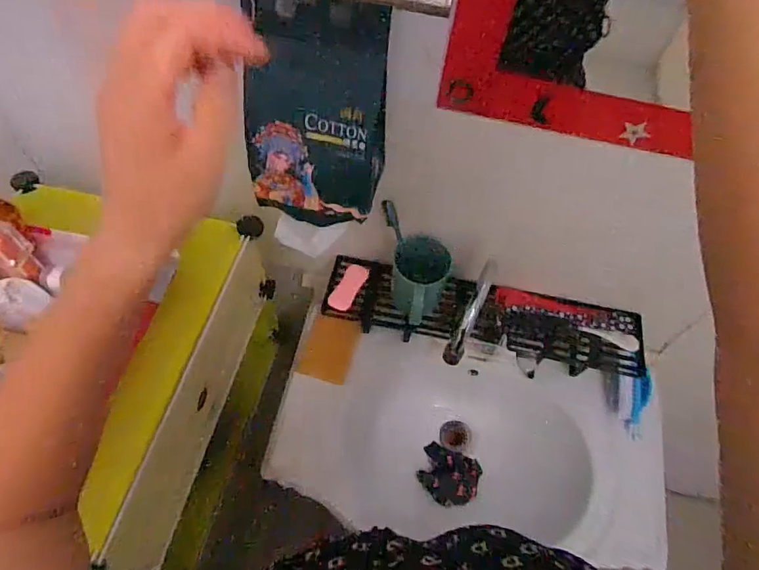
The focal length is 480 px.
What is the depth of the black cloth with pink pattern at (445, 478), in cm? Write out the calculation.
Edges: (416, 472), (476, 497)
Real size ~ 10.8 cm
Size in the image = sqrt((476 - 416)**2 + (497 - 472)**2) = 65 px
Distance = focal length * real size / size in the image = 480 * 10.8 / 65 = 79.8 cm
